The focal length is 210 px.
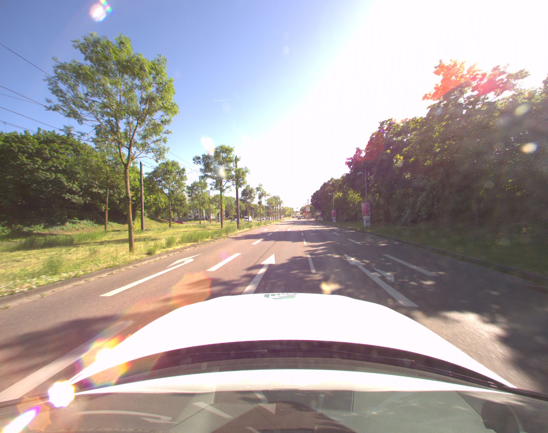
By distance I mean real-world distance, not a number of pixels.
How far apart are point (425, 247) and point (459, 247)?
1.32 metres

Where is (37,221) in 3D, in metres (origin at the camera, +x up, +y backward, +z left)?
(-0.76, -24.42, 28.58)

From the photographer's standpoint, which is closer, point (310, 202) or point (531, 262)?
point (531, 262)

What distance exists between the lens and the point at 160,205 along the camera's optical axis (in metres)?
42.8

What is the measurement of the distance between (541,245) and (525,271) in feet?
11.5

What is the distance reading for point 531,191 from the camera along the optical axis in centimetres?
1211

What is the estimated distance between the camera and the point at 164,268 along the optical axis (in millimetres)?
6340

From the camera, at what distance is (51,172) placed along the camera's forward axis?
917 inches

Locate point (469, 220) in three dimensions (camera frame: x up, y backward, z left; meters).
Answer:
(-0.31, -13.07, -12.19)

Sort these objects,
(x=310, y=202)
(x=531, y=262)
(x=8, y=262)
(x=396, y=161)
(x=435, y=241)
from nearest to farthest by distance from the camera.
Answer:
1. (x=531, y=262)
2. (x=8, y=262)
3. (x=435, y=241)
4. (x=396, y=161)
5. (x=310, y=202)

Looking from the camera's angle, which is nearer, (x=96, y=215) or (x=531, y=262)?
(x=531, y=262)

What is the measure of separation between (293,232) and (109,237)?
15797 mm

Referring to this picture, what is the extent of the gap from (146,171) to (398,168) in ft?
101

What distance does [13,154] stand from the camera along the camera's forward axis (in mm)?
23347

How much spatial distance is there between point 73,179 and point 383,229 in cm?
3428

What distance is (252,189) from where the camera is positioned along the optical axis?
1126 inches

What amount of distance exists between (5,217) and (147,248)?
2854cm

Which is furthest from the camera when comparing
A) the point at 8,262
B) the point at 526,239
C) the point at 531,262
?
the point at 526,239

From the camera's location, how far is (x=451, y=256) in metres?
7.51

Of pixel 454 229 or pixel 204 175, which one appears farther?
pixel 204 175

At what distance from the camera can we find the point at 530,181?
9.65m

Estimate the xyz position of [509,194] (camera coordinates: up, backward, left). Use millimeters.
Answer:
(1268, -12735, -14371)

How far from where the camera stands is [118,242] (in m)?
12.7
